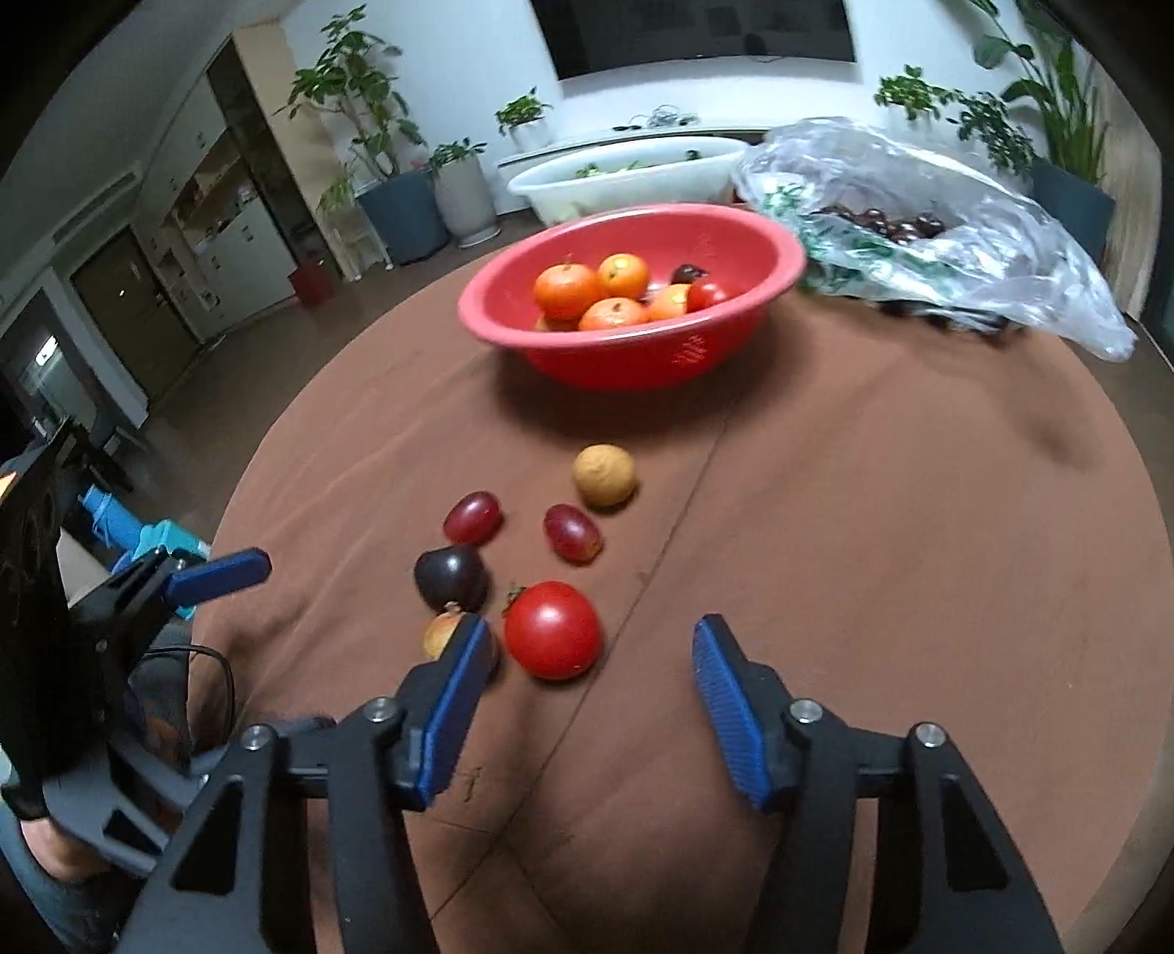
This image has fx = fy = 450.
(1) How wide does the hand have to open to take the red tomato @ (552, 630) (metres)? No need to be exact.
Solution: 0.03 m.
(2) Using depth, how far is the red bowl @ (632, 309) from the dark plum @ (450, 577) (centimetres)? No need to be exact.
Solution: 17 cm.
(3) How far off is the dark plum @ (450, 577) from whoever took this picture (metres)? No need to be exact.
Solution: 0.16 m.
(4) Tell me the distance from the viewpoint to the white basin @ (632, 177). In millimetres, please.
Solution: 267 mm.
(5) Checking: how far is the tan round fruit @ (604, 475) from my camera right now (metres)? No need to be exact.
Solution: 0.18 m.
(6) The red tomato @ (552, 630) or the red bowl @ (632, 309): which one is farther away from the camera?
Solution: The red bowl.
